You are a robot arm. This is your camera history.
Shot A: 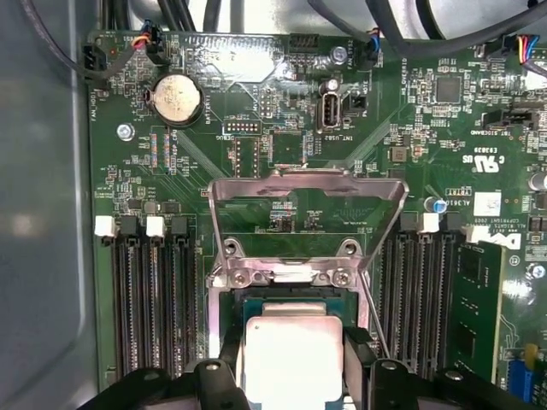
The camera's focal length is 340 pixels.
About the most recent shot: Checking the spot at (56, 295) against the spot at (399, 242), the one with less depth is the spot at (56, 295).
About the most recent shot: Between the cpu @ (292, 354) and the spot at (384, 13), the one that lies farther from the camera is the cpu @ (292, 354).
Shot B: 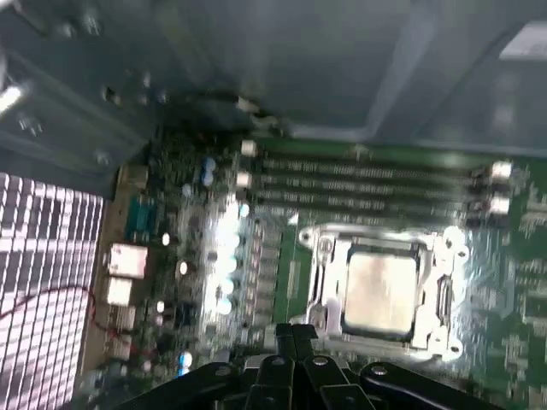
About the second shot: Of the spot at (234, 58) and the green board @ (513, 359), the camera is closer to the spot at (234, 58).
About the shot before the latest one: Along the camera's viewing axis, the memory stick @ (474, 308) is 5.7 inches out.
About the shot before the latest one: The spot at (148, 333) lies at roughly 6.2 inches from the camera.
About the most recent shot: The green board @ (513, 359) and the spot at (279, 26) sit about 8.7 inches from each other.
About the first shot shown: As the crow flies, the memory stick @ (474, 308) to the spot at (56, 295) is 6.8 inches.
